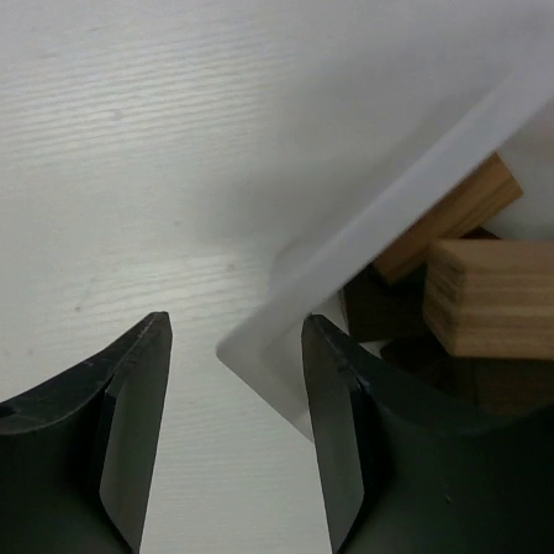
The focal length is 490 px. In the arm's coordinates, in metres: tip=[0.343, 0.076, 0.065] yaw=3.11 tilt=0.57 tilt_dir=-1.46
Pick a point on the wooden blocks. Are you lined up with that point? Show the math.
Wooden blocks: pixel (529, 295)
Spot straight below the gripper: (249, 262)
Offset right in the picture ≈ 0.087 m
Offset up in the picture ≈ 0.011 m (measured parallel to the ground, though from here the point appears below the landing spot)
Picture right, in the arm's axes = (cos(yaw), sin(yaw)) = (cos(3.11), sin(3.11)) = (-1.000, 0.032)
Picture up, in the arm's axes = (-sin(yaw), cos(yaw)) = (-0.032, -1.000)
Move = offset right × picture right + offset up × picture up = 0.087 × (-1.000, 0.032) + 0.011 × (-0.032, -1.000) = (-0.087, -0.008) m
Target = tip + move = (0.343, 0.076) + (-0.087, -0.008) = (0.256, 0.068) m
Distance to move = √((-0.087)² + (-0.008)²) = 0.087 m
Lined up (within 0.02 m)? 0.087 ≥ 0.02, so no
